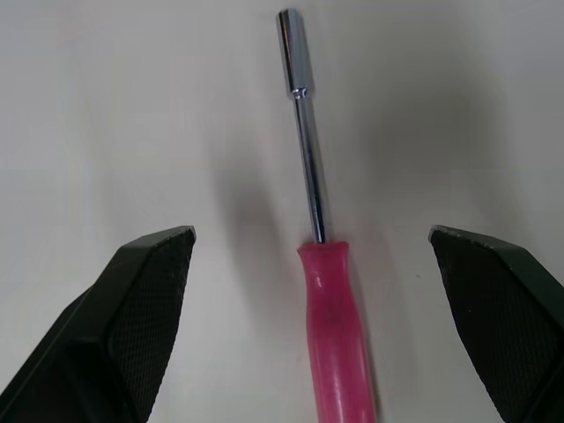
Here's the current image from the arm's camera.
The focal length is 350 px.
The depth of the spot at pixel (315, 238) is 5.1 inches.
Weighing the spot at pixel (462, 299) against the spot at pixel (95, 216) for camera distance, the nearer is the spot at pixel (462, 299).
From the spot at pixel (462, 299) to the spot at pixel (315, 238) it is 2.2 inches.
The spot at pixel (334, 325) sits 4.5 inches from the camera.
